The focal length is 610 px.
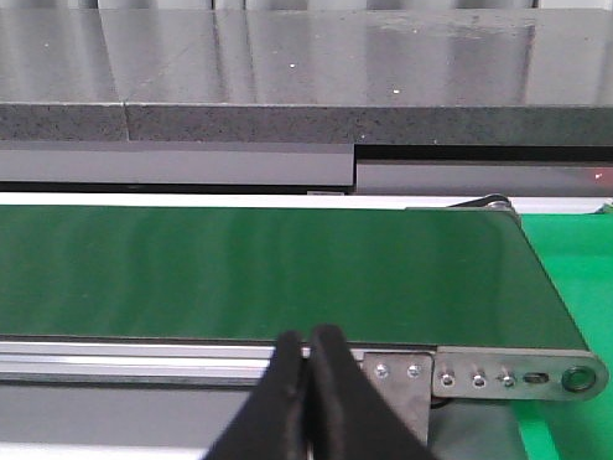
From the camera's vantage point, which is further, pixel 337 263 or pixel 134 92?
pixel 134 92

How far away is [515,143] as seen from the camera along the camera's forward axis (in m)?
0.569

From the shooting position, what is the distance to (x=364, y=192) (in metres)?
0.621

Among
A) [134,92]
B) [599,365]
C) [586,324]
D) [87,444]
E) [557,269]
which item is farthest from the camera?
[134,92]

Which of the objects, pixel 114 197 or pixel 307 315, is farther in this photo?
pixel 114 197

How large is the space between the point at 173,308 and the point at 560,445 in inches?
8.60

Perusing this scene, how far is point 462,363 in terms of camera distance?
0.297 m

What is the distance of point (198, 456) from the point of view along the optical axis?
13.07 inches

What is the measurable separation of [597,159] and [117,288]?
475mm

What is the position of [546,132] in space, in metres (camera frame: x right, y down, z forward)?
(0.221, -0.090, 0.564)

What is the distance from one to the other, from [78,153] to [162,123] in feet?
0.329

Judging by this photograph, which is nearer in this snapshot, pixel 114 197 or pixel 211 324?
pixel 211 324

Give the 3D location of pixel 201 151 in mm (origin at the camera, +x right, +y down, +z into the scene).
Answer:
(-105, -78, 606)

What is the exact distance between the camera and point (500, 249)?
38.2cm

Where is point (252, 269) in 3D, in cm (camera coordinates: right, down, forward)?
(-3.2, 2.3, 36.3)

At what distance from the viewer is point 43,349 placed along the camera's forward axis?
30.9 centimetres

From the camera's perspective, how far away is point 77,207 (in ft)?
1.433

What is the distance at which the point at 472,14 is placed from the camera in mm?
1005

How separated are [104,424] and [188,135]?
12.17 inches

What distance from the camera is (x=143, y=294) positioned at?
1.119 feet

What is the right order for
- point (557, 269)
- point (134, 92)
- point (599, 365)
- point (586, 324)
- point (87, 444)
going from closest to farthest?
1. point (599, 365)
2. point (87, 444)
3. point (586, 324)
4. point (557, 269)
5. point (134, 92)

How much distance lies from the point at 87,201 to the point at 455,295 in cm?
41.1

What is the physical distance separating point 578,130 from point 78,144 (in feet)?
1.575
